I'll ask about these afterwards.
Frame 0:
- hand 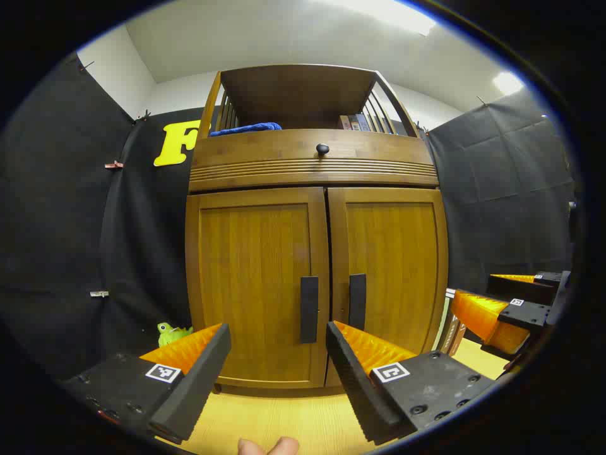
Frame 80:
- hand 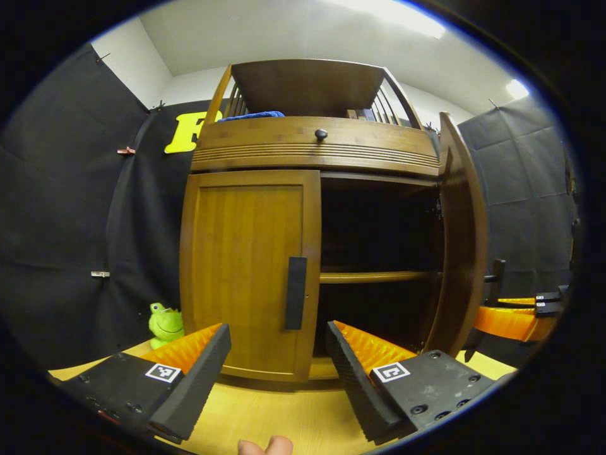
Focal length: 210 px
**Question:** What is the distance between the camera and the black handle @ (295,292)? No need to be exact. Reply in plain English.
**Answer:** Estimated at 13 inches.

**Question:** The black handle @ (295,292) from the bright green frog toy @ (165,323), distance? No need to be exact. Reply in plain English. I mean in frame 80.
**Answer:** It comes to 17 inches.

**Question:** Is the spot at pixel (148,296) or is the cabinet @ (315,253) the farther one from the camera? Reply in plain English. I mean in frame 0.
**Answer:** The spot at pixel (148,296) lies farther out.

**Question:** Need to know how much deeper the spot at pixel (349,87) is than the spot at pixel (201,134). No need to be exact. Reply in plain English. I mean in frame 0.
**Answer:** The spot at pixel (349,87) is 7 inches farther back.

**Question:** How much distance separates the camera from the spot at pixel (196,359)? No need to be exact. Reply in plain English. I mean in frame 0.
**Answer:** Estimated at 3 inches.

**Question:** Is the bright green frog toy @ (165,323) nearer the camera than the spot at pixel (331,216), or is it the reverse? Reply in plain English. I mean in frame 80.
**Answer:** It looks like the bright green frog toy @ (165,323) is nearer.

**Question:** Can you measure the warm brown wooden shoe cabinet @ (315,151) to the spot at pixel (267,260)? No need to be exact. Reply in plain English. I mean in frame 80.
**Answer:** I'd say 10 inches.

